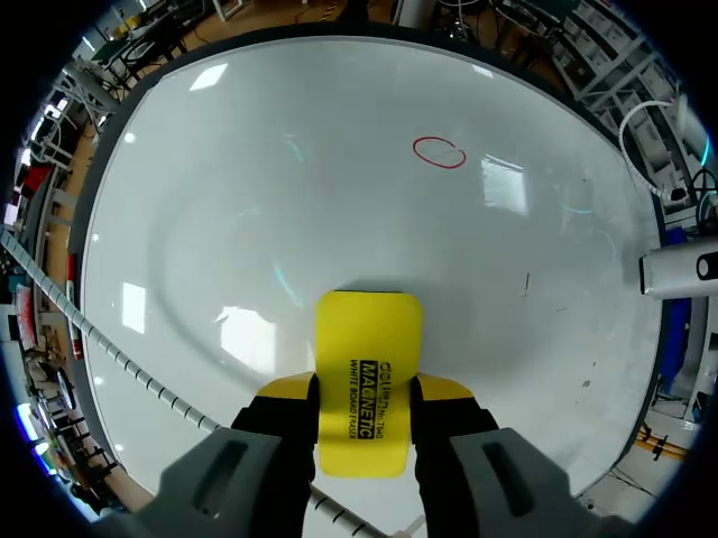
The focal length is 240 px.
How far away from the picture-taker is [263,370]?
126mm

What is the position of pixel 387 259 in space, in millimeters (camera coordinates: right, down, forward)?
(13, -9, 134)

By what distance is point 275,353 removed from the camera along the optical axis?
0.127 meters

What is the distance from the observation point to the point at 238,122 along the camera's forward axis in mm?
139

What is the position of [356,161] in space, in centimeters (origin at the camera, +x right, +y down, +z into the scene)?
(-0.6, -7.2, 13.9)

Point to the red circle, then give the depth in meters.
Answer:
(438,152), 0.142 meters

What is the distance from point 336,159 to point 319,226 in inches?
1.84

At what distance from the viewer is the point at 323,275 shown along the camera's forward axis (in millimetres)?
132

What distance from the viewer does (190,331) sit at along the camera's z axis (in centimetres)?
12.5

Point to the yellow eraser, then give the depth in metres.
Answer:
(369,337), 0.110 metres

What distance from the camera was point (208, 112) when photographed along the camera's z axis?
0.140 meters

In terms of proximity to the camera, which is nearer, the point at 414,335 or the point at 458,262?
the point at 414,335

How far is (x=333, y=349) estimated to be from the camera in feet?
0.357

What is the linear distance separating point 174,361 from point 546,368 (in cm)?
28.2

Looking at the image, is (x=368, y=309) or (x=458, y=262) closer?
(x=368, y=309)

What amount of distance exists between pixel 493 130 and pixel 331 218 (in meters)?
0.151

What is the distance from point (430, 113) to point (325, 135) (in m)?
0.081

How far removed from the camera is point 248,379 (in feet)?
0.411
